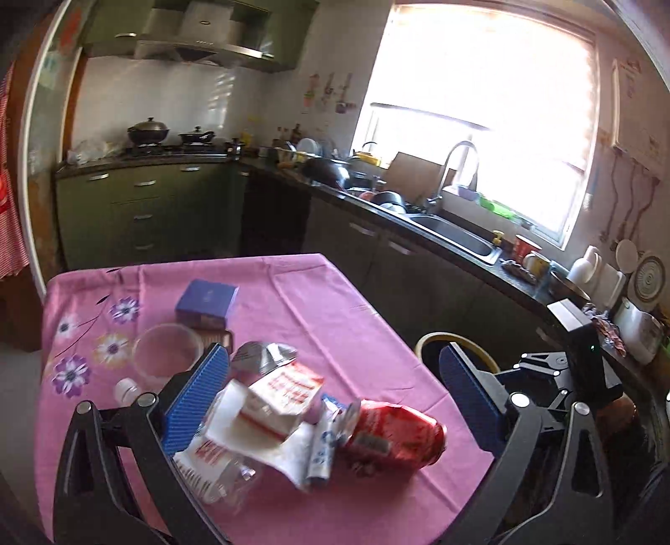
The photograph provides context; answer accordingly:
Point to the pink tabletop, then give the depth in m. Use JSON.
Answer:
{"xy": [335, 302], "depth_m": 0.511}

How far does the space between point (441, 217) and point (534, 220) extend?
20.70 inches

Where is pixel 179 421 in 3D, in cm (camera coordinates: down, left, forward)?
(4.9, 5.1, 6.4)

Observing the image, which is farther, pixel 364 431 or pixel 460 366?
pixel 364 431

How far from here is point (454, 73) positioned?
3.439 feet

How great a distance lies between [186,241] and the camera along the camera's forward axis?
5.378 feet

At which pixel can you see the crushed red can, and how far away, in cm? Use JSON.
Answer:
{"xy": [394, 432], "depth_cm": 22.3}

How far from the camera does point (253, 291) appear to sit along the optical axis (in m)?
0.474

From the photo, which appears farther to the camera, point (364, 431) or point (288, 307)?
point (288, 307)

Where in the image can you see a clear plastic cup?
[166, 356]

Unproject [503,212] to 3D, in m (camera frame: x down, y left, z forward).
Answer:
(-0.314, -0.863, 1.067)

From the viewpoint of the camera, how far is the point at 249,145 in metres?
1.991

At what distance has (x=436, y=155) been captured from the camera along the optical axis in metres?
1.303

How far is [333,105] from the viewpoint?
1.578 m

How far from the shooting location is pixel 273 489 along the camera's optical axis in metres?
0.189

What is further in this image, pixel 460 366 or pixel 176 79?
pixel 176 79

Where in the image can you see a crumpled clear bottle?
(226, 482)

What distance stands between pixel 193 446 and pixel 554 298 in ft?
3.347

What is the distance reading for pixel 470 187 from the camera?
93.7 cm

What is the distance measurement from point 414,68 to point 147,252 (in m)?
2.151

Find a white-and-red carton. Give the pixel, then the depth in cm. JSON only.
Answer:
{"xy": [277, 403], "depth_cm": 21.0}

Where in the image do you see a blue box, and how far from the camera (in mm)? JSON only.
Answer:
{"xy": [207, 300], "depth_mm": 339}

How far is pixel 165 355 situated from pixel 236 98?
2.311 meters
